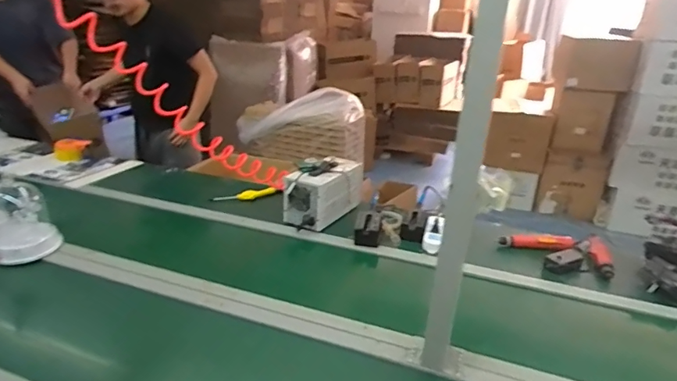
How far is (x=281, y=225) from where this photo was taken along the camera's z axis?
1.389 metres

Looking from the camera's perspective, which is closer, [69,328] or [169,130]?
[69,328]

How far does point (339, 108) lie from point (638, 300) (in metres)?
1.321

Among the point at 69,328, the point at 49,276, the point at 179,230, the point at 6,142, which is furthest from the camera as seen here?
the point at 6,142

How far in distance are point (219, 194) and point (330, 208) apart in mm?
441

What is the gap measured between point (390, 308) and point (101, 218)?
1.052 meters

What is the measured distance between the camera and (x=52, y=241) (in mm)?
1144

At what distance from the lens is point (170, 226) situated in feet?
5.523

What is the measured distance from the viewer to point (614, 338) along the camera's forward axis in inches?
45.94

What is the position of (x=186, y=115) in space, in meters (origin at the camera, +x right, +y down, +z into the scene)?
(-0.707, -0.346, 2.098)

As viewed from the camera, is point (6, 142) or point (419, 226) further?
point (6, 142)

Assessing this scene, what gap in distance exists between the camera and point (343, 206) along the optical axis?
144.5 cm

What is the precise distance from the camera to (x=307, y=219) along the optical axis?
52.85 inches

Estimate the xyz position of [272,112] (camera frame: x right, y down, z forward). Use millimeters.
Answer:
(-310, -361, 2116)

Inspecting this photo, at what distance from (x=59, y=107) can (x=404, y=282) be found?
6.940 feet

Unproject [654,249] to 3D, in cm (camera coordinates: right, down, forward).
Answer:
(79.8, 14.9, 118.6)

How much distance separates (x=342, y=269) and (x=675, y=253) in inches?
33.45

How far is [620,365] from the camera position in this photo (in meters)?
1.177

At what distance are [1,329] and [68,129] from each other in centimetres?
129.0

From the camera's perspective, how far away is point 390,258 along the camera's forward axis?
4.208 feet

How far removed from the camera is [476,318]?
120.8cm

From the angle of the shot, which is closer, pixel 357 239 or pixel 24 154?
pixel 357 239

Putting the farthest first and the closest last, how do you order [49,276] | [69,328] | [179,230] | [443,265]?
1. [179,230]
2. [69,328]
3. [49,276]
4. [443,265]
